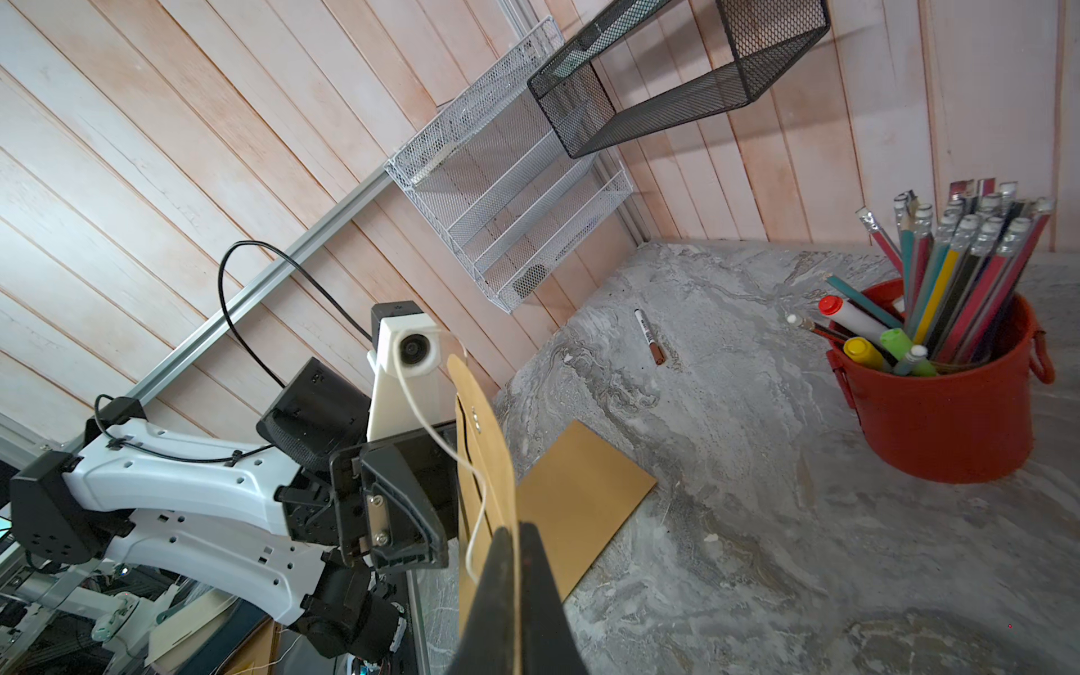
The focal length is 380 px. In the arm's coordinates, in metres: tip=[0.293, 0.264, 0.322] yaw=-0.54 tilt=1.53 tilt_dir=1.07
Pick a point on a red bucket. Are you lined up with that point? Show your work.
Red bucket: at (946, 427)
Where the gripper would land, going straight down: below the image
Offset right in the image ≈ 0.181 m
Offset up in the image ≈ 0.138 m
Image right, in the arm's axes = (cos(yaw), sin(yaw)) = (cos(-0.54), sin(-0.54)) = (0.858, -0.514)
Image up, in the arm's axes = (-sin(yaw), cos(yaw)) = (0.514, 0.858)
Move = offset right × image right + offset up × image up = 0.181 × (0.858, -0.514) + 0.138 × (0.514, 0.858) = (0.226, 0.025) m
Target = tip + move = (0.293, 0.264) + (0.226, 0.025) = (0.519, 0.289) m
Distance to move = √(0.226² + 0.025²) = 0.227 m
Lined up (within 0.02 m)? 0.227 ≥ 0.02, so no
